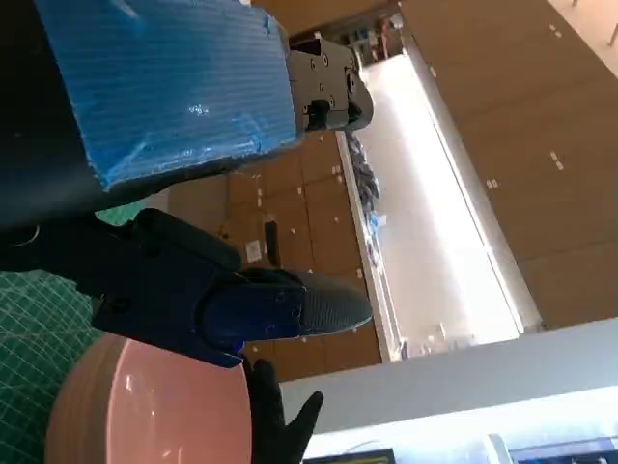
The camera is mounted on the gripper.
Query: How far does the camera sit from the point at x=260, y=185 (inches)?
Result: roughly 98 inches
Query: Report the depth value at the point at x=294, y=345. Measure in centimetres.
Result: roughly 187 centimetres
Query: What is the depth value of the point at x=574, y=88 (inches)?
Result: roughly 82 inches
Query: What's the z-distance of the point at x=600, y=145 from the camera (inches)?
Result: roughly 73 inches
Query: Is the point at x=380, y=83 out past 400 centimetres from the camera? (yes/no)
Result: no
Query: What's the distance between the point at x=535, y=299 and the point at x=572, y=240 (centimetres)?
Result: roughly 33 centimetres
